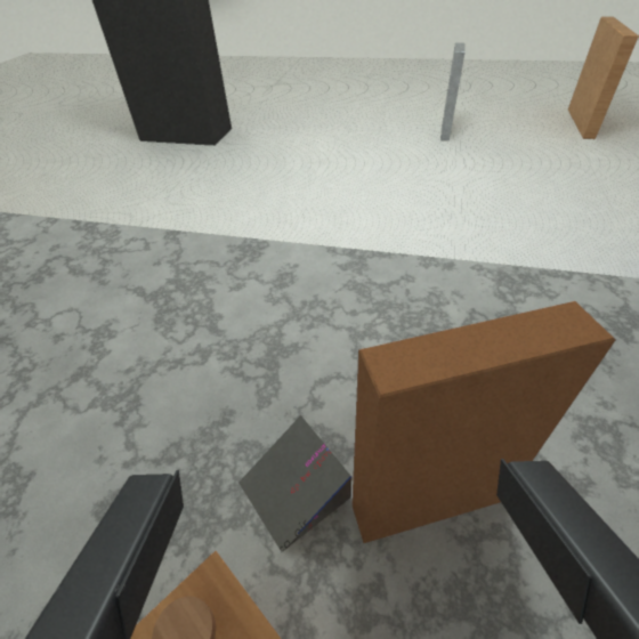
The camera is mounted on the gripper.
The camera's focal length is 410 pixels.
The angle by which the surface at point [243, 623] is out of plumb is 90 deg.
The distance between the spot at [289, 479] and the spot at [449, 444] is 12.6 cm.
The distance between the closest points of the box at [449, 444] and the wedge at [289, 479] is 0.5 cm.
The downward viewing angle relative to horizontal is 45 deg.
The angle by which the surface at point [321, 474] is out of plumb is 60 deg.
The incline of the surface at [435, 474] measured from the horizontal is 90 deg.
